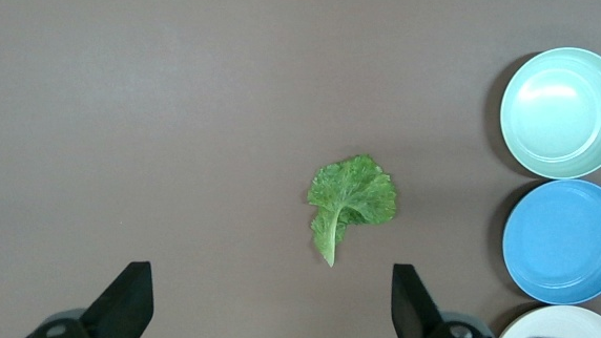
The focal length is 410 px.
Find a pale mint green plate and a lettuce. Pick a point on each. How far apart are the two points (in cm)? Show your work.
Pale mint green plate: at (565, 108), depth ~ 62.6 cm
Lettuce: at (351, 191), depth ~ 61.8 cm
Offset across the image ~ 35.7 cm
Depth offset = 62.6 - 61.8 = 0.8 cm
Total distance = sqrt(offset across the image**2 + depth offset**2) = sqrt(35.7**2 + 0.8**2) = 35.7 cm
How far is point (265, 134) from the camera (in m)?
0.628
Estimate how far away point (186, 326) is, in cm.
64.8
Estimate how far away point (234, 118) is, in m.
0.625
